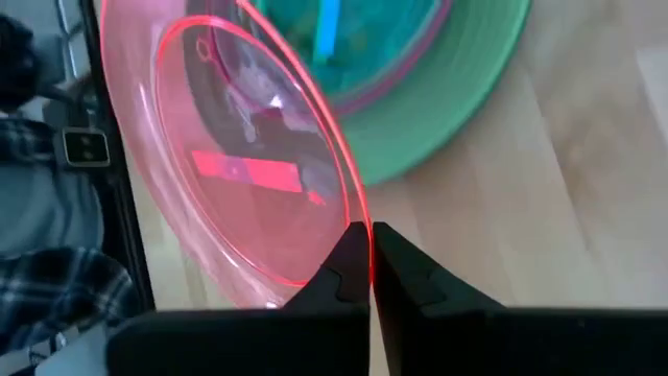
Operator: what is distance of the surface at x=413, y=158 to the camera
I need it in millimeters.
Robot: Approximately 197 mm.
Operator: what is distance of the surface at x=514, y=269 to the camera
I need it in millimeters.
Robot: Roughly 217 mm.
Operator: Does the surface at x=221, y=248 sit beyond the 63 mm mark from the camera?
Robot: Yep
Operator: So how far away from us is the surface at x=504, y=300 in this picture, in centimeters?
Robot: Depth: 22.1 cm.
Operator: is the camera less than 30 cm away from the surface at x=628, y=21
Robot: Yep
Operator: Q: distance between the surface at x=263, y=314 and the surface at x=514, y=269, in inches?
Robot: It comes to 8.8 in.
